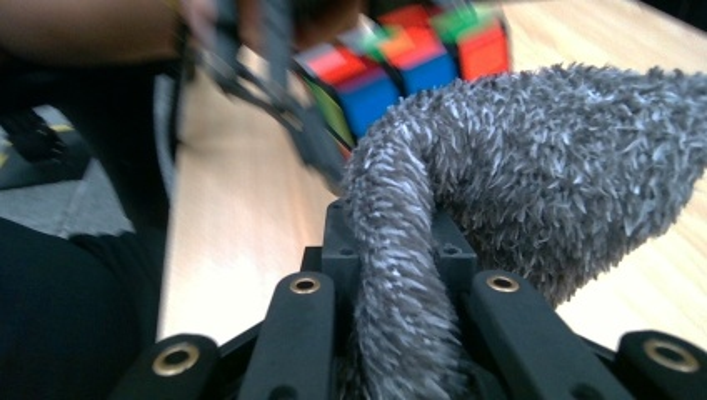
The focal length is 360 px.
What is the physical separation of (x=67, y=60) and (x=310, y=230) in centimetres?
24.7

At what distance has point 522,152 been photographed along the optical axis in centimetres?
8.8

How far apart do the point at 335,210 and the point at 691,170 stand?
0.277 ft

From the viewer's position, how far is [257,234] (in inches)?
9.62

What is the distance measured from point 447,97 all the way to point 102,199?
130.0 centimetres

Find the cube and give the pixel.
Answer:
(401, 57)

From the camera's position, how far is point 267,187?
10.76 inches

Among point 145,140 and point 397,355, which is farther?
point 145,140

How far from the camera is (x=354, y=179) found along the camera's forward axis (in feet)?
0.287

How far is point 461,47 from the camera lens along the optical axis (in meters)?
0.142

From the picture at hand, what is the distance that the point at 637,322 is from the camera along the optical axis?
0.201 m

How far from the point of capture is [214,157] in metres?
0.296

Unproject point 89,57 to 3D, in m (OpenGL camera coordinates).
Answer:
(-0.209, 0.113, -0.285)

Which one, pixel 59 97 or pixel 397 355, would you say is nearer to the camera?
pixel 397 355

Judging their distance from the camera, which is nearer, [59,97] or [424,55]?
[424,55]

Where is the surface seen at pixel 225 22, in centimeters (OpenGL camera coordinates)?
(-4.4, 6.2, -12.5)

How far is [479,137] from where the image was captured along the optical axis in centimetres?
8.9

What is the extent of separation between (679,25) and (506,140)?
55.1cm
